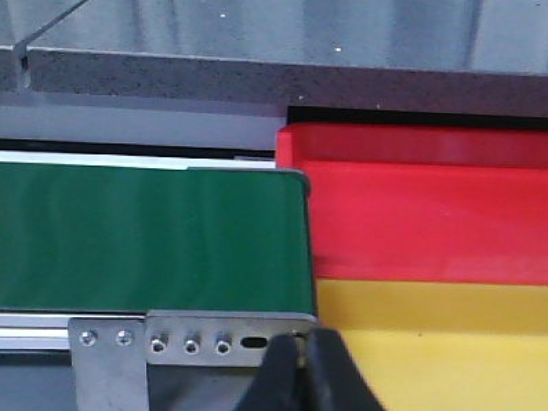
<question>Measure how far the point at (314, 177) and the point at (77, 312) are from each other. Report lengths in metres.</question>
<answer>0.320 meters</answer>
<question>What's the range from the camera to the point at (217, 320)? Report lengths in metres.</question>
<answer>0.304 meters</answer>
<question>Depth reading at the point at (500, 162)? Report lengths in metres.</question>
<answer>0.615 meters</answer>
<question>Could you check if the point at (60, 91) is closer to the camera than 1 meter? Answer yes or no.</question>
<answer>yes</answer>
